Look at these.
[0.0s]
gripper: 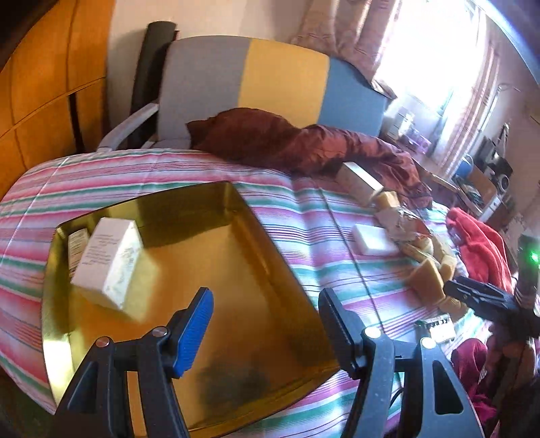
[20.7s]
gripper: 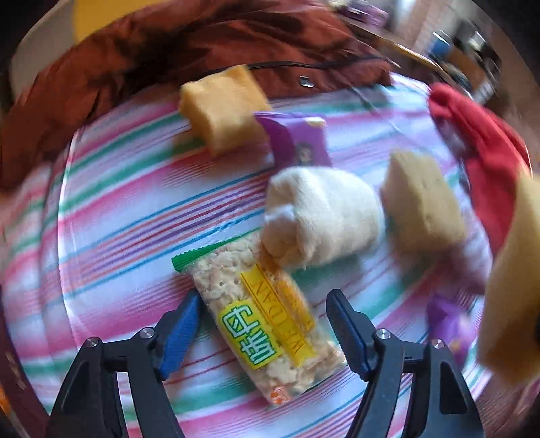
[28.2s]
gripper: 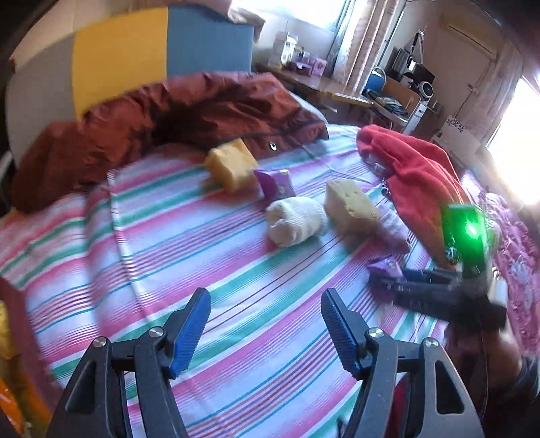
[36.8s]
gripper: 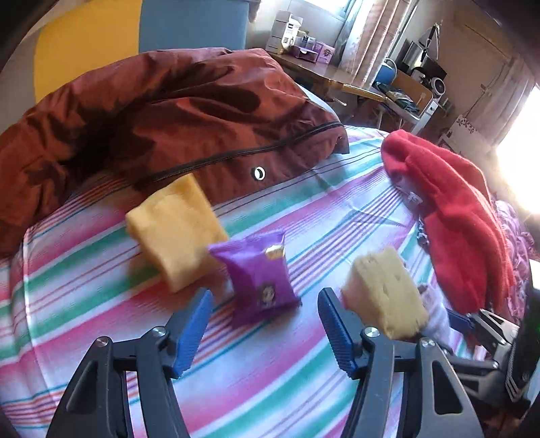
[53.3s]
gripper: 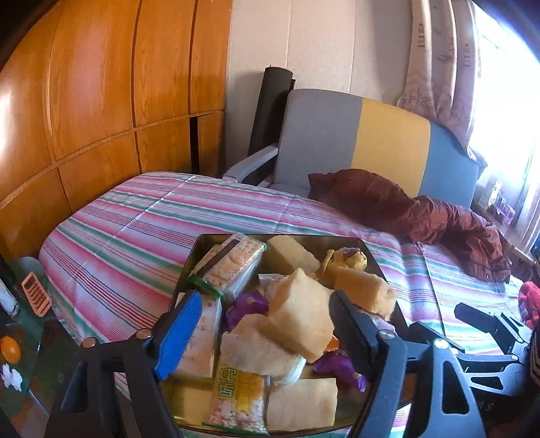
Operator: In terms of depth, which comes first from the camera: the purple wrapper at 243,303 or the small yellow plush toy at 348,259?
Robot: The purple wrapper.
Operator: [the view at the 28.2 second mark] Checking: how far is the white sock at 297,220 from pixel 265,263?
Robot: ~5.8 centimeters.
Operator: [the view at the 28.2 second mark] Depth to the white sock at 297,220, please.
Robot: ~22.2 centimeters.
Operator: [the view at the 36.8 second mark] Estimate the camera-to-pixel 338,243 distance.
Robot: ~20.0 centimeters.
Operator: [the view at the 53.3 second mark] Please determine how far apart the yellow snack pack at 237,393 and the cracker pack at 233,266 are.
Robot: ~14.3 centimeters.
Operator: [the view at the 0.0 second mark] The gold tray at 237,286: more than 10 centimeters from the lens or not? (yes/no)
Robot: Yes.
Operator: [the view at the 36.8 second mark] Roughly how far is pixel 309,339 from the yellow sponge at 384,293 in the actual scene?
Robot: ~6.9 centimeters.
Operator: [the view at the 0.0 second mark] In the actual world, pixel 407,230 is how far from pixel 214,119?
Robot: ~56.7 centimeters.
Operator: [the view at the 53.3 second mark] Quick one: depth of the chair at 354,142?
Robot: ~84.0 centimeters.
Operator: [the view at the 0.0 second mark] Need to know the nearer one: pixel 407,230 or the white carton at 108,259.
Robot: The white carton at 108,259.
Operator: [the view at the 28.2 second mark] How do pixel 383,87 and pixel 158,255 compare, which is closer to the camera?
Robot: Pixel 158,255.
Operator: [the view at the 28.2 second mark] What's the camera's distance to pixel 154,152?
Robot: ~29.1 centimeters.
